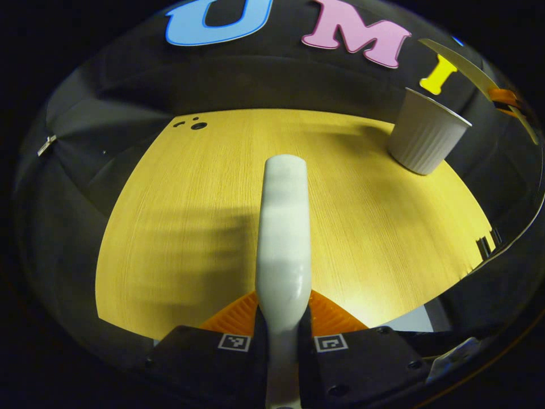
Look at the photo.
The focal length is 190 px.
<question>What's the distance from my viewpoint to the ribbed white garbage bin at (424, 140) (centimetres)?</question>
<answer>31.3 centimetres</answer>
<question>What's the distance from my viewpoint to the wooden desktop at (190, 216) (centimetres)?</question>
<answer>29.5 centimetres</answer>
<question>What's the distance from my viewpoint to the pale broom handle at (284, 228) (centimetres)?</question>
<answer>11.0 centimetres</answer>
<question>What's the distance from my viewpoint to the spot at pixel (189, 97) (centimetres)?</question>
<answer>48.6 centimetres</answer>
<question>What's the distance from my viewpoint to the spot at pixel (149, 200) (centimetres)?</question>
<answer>31.1 centimetres</answer>
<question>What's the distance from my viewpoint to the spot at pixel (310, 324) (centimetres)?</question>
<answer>7.8 centimetres</answer>
